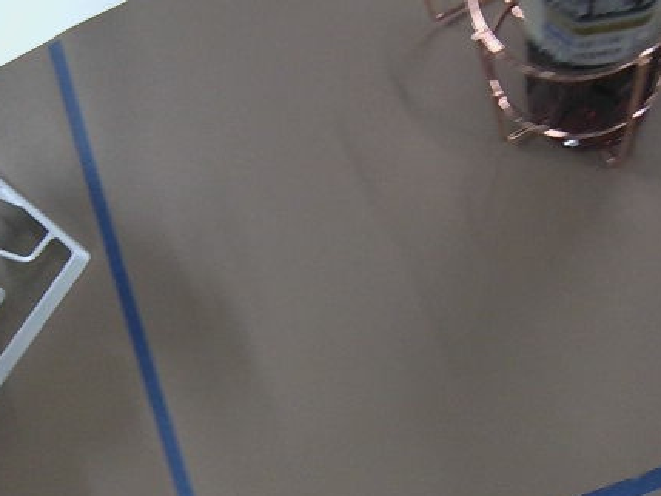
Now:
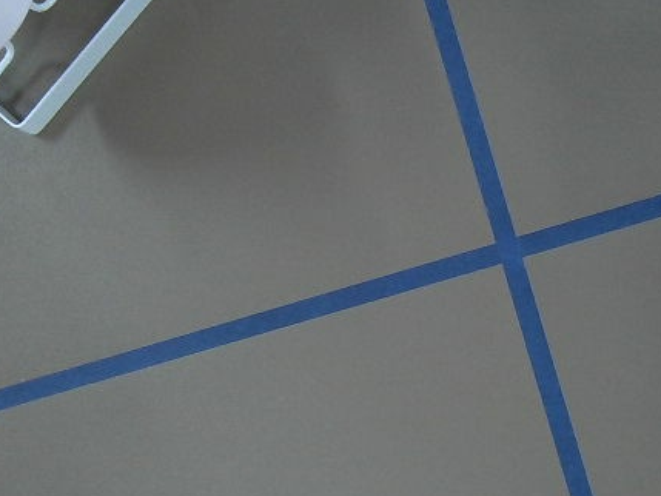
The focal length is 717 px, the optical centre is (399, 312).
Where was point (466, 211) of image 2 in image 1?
out of view
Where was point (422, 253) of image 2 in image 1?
out of view
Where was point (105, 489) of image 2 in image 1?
out of view
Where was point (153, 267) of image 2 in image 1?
out of view
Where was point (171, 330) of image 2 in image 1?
out of view
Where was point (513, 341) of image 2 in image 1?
out of view
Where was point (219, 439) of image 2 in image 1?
out of view
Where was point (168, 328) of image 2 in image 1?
out of view
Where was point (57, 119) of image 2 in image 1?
out of view
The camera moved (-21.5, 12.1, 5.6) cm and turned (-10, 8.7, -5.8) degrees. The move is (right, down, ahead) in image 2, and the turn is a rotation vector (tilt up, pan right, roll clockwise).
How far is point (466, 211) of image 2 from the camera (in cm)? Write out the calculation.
Same point in image 1: out of view, so can't triangulate
Estimated depth ≈ 33.4 cm
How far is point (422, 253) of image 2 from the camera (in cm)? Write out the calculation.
Same point in image 1: out of view, so can't triangulate
Estimated depth ≈ 33.5 cm
